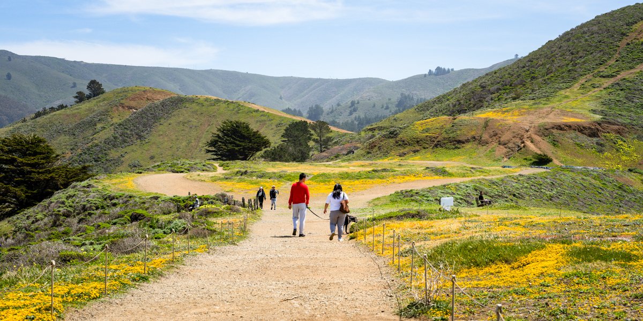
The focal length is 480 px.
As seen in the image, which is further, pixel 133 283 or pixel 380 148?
pixel 380 148

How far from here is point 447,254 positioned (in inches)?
478

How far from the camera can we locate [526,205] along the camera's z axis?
36344 millimetres

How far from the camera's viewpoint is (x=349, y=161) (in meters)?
76.2

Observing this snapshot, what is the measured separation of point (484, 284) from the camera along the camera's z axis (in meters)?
9.40

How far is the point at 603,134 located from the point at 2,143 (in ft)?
239

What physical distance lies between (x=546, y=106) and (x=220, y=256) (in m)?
77.1

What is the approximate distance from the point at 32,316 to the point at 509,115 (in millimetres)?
78462

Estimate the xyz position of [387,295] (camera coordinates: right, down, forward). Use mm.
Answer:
(1263, 2582, 9180)

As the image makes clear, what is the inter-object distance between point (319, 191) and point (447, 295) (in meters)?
32.3

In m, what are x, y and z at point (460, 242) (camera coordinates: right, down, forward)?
(3.90, 2.29, 13.48)

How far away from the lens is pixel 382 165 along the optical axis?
57719 millimetres

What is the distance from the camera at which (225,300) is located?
8914 millimetres

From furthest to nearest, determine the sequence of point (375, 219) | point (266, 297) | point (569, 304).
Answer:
point (375, 219), point (266, 297), point (569, 304)

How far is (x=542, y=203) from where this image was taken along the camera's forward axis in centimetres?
3847

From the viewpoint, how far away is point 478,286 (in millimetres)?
9344

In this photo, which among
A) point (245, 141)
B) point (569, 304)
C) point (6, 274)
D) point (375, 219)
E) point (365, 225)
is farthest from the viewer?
point (245, 141)

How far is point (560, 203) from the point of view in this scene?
3953 cm

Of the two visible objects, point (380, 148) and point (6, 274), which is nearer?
point (6, 274)

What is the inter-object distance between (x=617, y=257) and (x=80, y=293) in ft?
34.9

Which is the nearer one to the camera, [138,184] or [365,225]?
[365,225]

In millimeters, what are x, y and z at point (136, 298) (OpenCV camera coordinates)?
(-3524, 2637, 9156)

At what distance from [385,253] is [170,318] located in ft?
24.8
